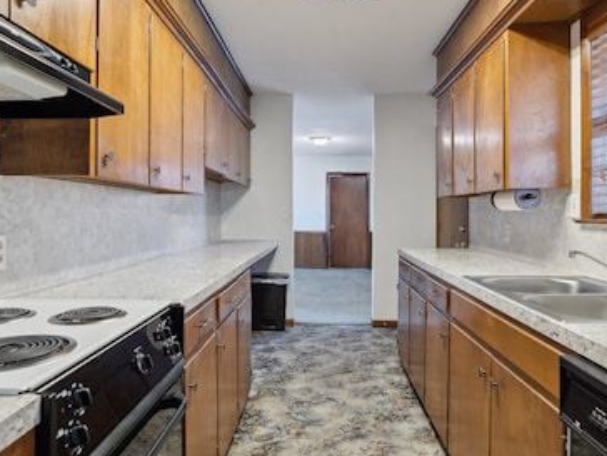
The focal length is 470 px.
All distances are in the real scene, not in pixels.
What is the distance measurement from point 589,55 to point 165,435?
2.37 meters

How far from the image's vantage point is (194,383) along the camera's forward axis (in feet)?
5.56

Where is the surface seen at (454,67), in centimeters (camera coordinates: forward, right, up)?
(315, 103, 109)

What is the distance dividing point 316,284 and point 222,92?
15.6 ft

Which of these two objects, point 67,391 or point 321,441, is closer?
point 67,391

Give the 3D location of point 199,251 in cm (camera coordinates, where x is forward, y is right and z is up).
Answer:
(364, -79, -17)

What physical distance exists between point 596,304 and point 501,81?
4.13 feet

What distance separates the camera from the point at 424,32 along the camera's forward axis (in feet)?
10.4

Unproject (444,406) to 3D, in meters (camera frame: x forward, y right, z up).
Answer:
(2.39, 0.70, -0.88)

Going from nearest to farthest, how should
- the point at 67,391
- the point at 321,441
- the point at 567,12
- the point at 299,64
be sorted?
the point at 67,391 → the point at 567,12 → the point at 321,441 → the point at 299,64

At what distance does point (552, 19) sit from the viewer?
227 centimetres

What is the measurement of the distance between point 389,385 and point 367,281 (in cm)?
483

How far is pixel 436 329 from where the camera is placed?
8.25 feet

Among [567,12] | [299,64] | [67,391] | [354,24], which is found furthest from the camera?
[299,64]

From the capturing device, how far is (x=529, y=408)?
1.44 metres

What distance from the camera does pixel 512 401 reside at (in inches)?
61.2

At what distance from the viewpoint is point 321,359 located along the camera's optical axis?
155 inches

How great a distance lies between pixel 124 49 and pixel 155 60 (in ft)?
1.18

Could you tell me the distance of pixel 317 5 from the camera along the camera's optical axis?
9.06 ft

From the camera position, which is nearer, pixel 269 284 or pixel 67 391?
pixel 67 391

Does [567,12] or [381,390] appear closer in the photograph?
[567,12]

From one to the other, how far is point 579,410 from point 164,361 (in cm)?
107

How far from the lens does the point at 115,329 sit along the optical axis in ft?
3.95
